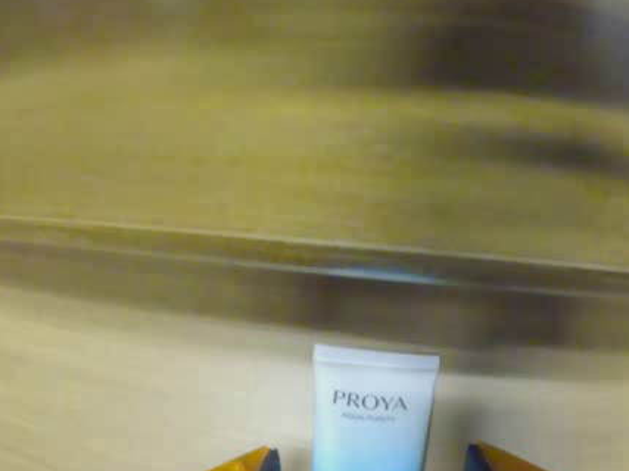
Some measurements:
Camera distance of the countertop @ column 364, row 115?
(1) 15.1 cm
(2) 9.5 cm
2
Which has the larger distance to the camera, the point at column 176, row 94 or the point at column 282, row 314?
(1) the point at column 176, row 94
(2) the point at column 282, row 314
2
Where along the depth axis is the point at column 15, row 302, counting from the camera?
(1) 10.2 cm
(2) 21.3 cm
2
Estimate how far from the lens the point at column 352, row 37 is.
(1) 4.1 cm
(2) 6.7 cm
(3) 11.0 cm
3
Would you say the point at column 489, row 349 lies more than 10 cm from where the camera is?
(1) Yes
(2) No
1
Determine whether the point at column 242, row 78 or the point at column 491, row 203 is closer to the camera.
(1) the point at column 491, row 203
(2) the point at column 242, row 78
1
